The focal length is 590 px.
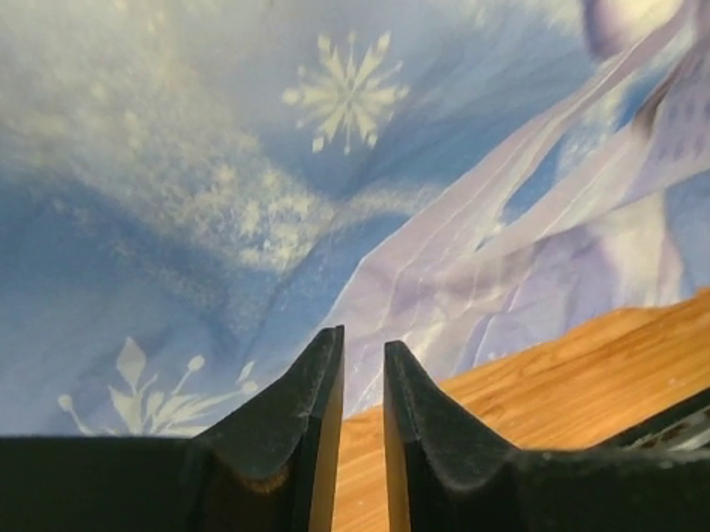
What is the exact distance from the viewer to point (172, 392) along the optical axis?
0.839 ft

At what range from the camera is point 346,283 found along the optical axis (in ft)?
0.895

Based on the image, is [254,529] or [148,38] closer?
[254,529]

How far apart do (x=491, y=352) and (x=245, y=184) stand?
0.617 ft

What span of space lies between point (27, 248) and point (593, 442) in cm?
34.5

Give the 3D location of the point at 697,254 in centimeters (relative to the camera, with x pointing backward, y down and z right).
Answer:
(-36.4, -0.7, 21.6)

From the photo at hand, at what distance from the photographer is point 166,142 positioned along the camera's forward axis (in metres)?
0.182

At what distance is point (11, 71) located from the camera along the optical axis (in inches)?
6.08

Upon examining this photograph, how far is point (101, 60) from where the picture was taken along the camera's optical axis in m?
0.159

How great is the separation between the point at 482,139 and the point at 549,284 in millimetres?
114

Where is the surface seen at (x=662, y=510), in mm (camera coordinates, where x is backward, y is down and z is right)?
(-32, 14, 17)

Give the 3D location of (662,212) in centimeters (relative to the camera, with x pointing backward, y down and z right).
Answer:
(-34.6, -3.2, 18.3)

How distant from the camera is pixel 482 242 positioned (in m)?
0.291

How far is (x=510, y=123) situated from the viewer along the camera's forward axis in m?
0.254

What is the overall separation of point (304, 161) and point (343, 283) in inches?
3.24

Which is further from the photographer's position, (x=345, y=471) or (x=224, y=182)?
(x=345, y=471)

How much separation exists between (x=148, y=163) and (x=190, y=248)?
0.120 feet

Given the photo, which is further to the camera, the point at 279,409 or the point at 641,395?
the point at 641,395

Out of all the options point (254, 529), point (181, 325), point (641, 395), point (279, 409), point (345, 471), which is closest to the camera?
point (254, 529)

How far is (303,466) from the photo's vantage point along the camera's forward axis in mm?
72

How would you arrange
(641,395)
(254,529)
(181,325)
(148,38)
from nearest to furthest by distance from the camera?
(254,529) < (148,38) < (181,325) < (641,395)

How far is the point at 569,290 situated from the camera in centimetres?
33.9

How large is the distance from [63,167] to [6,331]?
0.077 m
